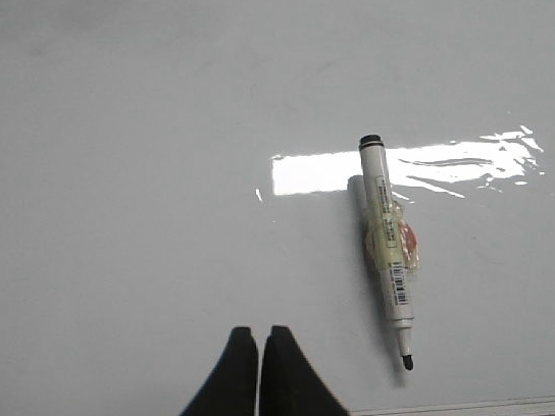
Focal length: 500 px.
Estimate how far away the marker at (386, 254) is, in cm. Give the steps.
Physical size ≈ 13.4 cm
Endpoints: (364, 137), (408, 369)
Size in pixels = √((408 - 364)² + (369 - 137)²) = 236 px
Distance = focal length · physical size / size in pixels = 500 · 13.4 / 236 = 28.4 cm
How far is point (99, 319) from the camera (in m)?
0.289
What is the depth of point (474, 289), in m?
0.299
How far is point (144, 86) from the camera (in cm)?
34.7
